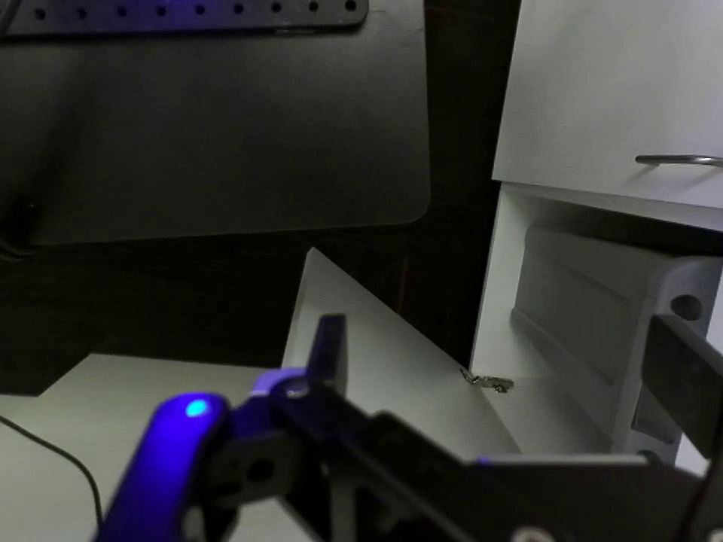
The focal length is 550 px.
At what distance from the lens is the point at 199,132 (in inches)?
16.90

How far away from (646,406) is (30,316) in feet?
4.040

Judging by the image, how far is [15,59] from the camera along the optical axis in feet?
1.347

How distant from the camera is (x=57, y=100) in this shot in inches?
16.46

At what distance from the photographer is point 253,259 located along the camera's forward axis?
125.4 centimetres

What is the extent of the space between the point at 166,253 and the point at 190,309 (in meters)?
0.137

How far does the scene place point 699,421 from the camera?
5.06 inches

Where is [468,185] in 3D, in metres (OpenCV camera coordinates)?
(0.249, -0.198, 1.267)

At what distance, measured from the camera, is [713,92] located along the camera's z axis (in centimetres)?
48.4

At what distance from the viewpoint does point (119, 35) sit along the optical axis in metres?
0.412

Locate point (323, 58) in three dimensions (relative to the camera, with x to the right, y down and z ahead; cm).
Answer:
(-2.9, -16.3, 42.5)

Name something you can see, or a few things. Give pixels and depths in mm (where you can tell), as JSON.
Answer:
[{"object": "door", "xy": [385, 339]}, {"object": "grey bin", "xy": [574, 301], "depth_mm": 887}]

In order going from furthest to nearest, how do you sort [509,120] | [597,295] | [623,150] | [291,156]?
[509,120]
[597,295]
[623,150]
[291,156]

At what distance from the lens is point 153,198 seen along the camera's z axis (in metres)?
0.436

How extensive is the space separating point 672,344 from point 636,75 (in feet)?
1.920

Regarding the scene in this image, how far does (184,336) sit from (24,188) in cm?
89.6

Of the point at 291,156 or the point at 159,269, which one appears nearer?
the point at 291,156
